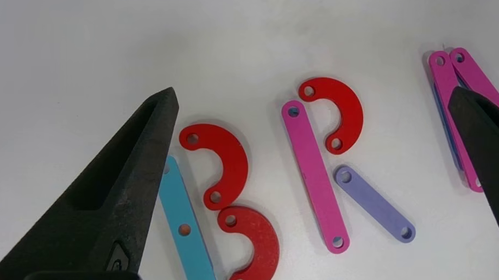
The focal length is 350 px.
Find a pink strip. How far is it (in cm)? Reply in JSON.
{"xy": [298, 127], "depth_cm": 29.1}
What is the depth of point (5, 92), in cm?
27.6
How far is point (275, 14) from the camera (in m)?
0.310
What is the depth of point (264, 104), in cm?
29.9
